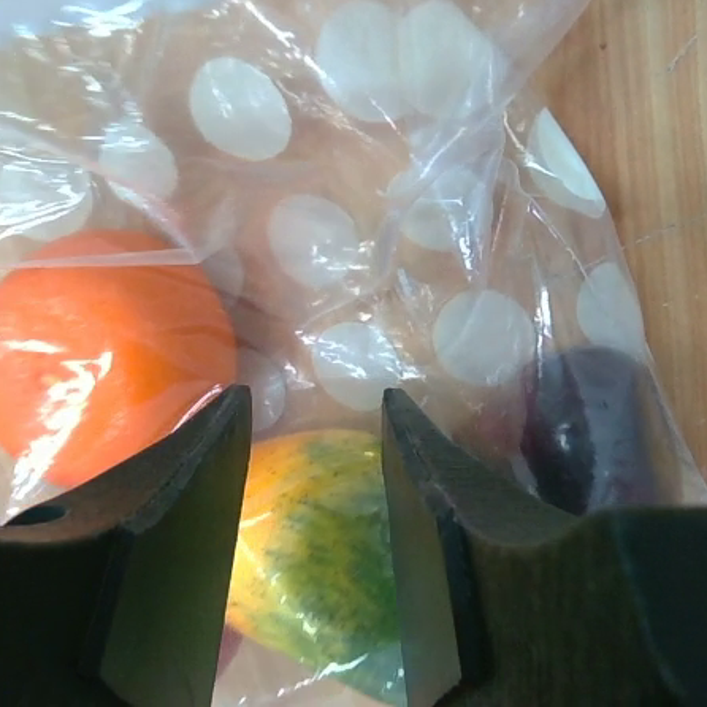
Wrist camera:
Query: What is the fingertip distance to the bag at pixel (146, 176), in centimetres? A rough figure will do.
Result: around 10 cm
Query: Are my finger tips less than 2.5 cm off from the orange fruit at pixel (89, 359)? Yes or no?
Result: no
